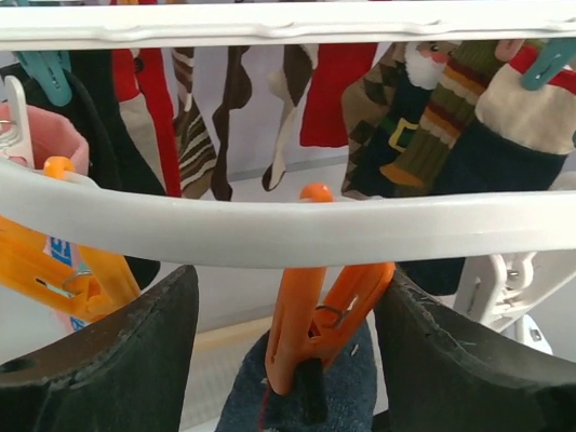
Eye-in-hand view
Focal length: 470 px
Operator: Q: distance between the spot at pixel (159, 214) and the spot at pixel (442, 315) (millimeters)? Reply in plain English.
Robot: I'd say 64 mm.
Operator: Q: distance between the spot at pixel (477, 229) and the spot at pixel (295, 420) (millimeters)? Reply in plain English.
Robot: I'd say 83 mm.
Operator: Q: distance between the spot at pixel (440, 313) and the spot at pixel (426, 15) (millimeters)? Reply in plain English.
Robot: I'd say 139 mm.
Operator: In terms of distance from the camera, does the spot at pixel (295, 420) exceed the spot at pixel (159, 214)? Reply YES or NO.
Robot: YES
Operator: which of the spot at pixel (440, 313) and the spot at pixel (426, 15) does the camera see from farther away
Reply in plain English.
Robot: Probably the spot at pixel (426, 15).
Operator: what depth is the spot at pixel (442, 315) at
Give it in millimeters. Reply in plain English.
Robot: Its depth is about 99 mm.
